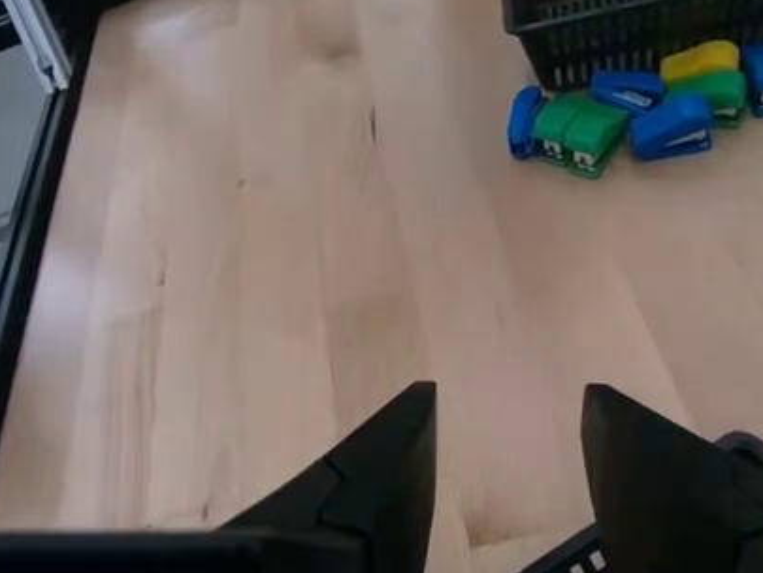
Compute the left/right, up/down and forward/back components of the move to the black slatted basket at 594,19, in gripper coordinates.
It's 56 mm to the right, 83 mm up and 234 mm forward.
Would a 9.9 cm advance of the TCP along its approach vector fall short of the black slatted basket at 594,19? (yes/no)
yes
